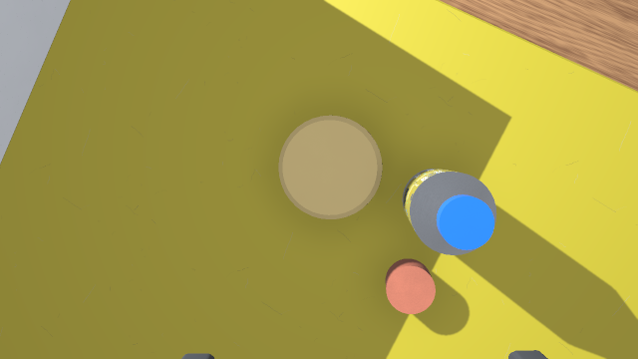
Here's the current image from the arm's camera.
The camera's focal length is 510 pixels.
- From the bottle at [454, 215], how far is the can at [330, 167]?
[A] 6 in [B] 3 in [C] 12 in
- A
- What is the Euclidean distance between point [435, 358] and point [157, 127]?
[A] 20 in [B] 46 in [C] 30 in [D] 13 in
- D
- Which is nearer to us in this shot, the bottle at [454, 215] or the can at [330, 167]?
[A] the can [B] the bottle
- B
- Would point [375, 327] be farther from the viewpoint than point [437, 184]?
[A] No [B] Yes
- B
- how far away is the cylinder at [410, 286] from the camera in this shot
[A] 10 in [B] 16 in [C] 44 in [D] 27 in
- B
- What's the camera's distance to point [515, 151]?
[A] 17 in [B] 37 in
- A
